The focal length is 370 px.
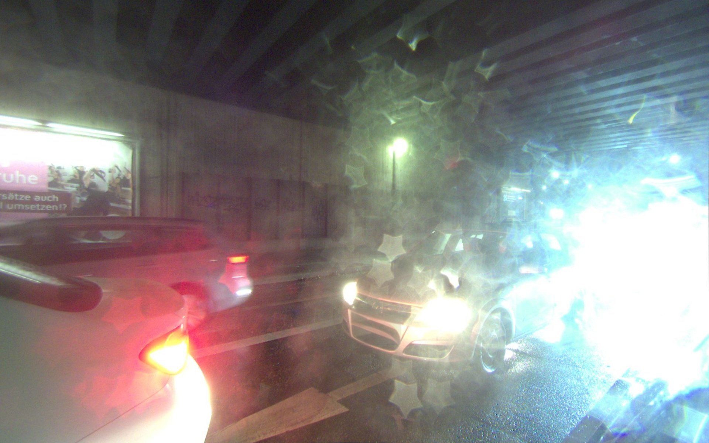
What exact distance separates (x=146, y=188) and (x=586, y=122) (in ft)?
52.2

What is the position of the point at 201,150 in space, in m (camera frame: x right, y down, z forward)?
(-4.40, -1.90, 10.89)

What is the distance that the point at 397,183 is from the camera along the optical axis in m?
16.9

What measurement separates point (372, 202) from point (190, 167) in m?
7.61

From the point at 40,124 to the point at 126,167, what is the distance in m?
1.88

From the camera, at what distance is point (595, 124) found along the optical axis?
15.0 metres

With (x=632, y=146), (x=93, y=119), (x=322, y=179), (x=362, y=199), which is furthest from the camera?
(x=632, y=146)

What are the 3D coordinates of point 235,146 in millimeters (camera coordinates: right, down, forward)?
(-3599, -2151, 11586)

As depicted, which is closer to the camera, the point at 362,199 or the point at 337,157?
the point at 337,157

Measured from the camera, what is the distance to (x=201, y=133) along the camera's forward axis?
10.9 meters

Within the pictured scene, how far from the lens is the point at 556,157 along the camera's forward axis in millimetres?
23232

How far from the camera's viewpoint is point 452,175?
19.9 m

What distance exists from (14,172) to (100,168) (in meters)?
1.60

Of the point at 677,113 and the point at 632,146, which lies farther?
the point at 632,146

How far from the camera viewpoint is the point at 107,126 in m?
9.30

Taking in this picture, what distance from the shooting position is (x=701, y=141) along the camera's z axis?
1786cm

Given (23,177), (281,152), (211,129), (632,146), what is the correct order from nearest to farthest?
(23,177) → (211,129) → (281,152) → (632,146)

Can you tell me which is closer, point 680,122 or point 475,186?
point 680,122

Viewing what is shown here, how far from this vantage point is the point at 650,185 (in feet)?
239

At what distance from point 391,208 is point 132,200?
10.3m

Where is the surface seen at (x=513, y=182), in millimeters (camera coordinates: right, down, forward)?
(11195, -2260, 24986)

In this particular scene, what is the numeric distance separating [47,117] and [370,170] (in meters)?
10.7

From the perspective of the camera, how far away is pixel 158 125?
10.1m
